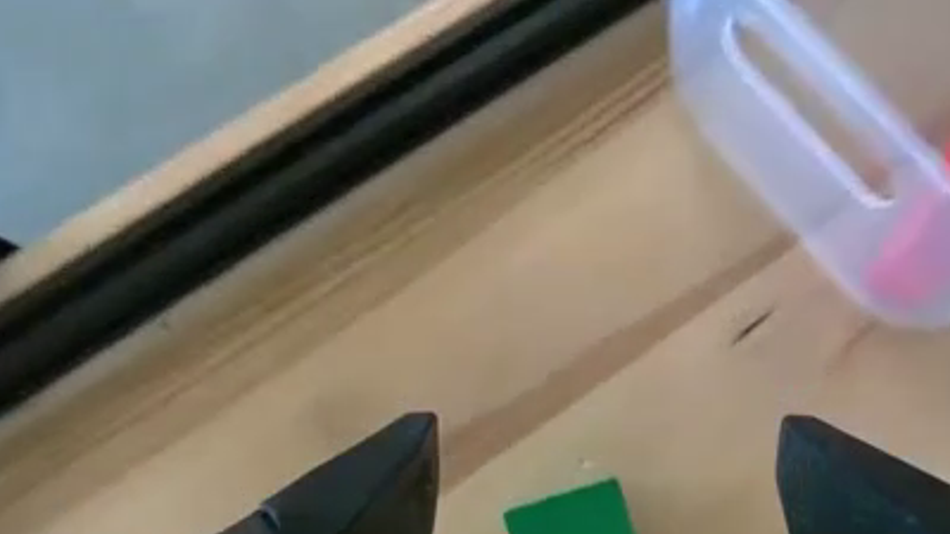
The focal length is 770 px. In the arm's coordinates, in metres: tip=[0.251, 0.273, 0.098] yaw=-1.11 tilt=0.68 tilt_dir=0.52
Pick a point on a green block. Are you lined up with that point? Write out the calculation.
Green block: at (571, 530)
Spot straight below the gripper: (609, 514)
Error right in the image ~ -0.011 m
Error up in the image ~ -0.004 m
Image right, in the arm's axes = (cos(yaw), sin(yaw)) = (cos(-1.11), sin(-1.11)) = (0.445, -0.896)
Image up, in the arm's axes = (-sin(yaw), cos(yaw)) = (0.896, 0.445)
Move = error right * image right + error up * image up = -0.011 * (0.445, -0.896) + (-0.004) * (0.896, 0.445) = (-0.008, 0.008) m
New position = tip + move = (0.251, 0.273) + (-0.008, 0.008) = (0.243, 0.281) m
Distance to move = sqrt((-0.008)**2 + 0.008**2) = 0.011 m
Lined up (within 0.02 m)? 0.011 < 0.02, so yes
